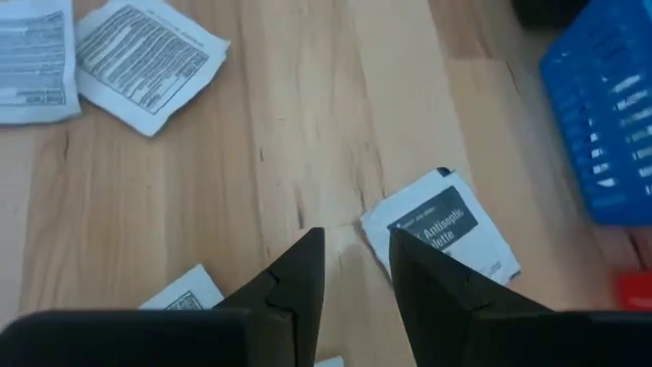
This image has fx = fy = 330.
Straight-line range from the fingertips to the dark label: 5 centimetres.
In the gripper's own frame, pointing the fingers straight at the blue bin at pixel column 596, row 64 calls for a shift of 10 centimetres right and 5 centimetres up.
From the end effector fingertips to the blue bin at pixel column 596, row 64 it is 13 centimetres.
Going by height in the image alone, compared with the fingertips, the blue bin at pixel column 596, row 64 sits higher.
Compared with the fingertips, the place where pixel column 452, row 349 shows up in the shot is lower.
